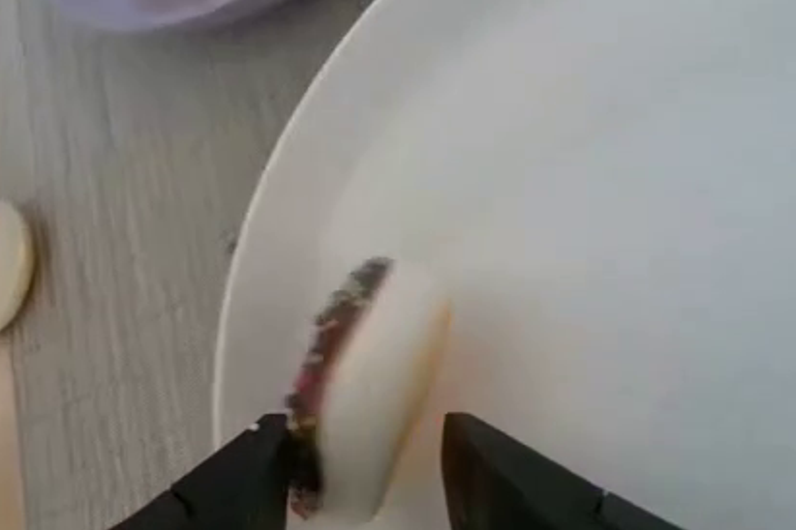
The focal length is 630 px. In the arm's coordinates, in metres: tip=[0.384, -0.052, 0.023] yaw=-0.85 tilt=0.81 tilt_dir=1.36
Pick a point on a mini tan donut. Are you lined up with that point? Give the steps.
Mini tan donut: pixel (355, 385)
Where the gripper would land if lowered straight down: (371, 444)
Error right in the image ~ 0.003 m
Error up in the image ~ 0.008 m
Image right, in the arm's axes = (cos(yaw), sin(yaw)) = (cos(-0.85), sin(-0.85)) = (0.660, -0.751)
Image up, in the arm's axes = (-sin(yaw), cos(yaw)) = (0.751, 0.660)
Move = error right * image right + error up * image up = 0.003 * (0.660, -0.751) + 0.008 * (0.751, 0.660) = (0.008, 0.003) m
New position = tip + move = (0.384, -0.052) + (0.008, 0.003) = (0.392, -0.049) m
Length of the move = sqrt(0.008**2 + 0.003**2) = 0.009 m
Lined up (within 0.02 m)? 0.009 < 0.02, so yes
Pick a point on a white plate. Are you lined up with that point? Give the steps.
White plate: pixel (696, 233)
Where the gripper would land if lowered straight down: (371, 444)
Error right in the image ~ 0.054 m
Error up in the image ~ 0.038 m
Image right, in the arm's axes = (cos(yaw), sin(yaw)) = (cos(-0.85), sin(-0.85)) = (0.660, -0.751)
Image up, in the arm's axes = (-sin(yaw), cos(yaw)) = (0.751, 0.660)
Move = error right * image right + error up * image up = 0.054 * (0.660, -0.751) + 0.038 * (0.751, 0.660) = (0.064, -0.015) m
New position = tip + move = (0.384, -0.052) + (0.064, -0.015) = (0.448, -0.067) m
Length of the move = sqrt(0.064**2 + (-0.015)**2) = 0.066 m
Lined up (within 0.02 m)? 0.066 >= 0.02, so no
